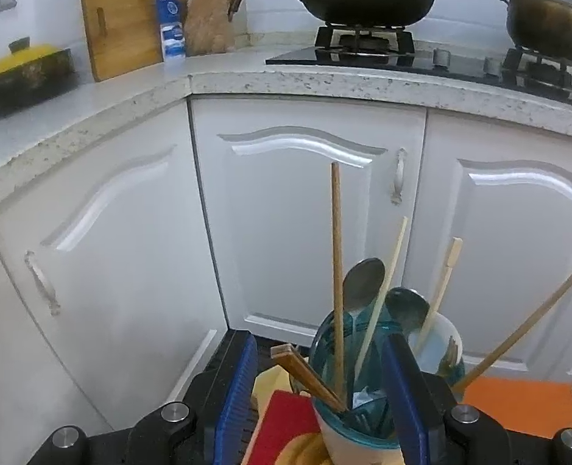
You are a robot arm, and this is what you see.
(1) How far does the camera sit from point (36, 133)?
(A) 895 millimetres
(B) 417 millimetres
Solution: (B) 417 millimetres
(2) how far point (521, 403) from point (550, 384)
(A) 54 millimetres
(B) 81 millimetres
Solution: (A) 54 millimetres
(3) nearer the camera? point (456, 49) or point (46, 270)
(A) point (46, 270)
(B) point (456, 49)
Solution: (A) point (46, 270)
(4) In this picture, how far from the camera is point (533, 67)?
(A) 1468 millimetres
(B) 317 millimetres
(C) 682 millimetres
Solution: (C) 682 millimetres
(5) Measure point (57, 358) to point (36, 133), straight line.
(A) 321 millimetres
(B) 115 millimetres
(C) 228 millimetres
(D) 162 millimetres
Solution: (A) 321 millimetres
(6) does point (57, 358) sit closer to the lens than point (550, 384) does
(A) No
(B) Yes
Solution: (A) No
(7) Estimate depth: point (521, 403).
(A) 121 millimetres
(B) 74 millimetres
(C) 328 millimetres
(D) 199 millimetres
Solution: (C) 328 millimetres
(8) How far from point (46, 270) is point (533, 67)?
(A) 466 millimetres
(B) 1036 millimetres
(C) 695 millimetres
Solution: (B) 1036 millimetres
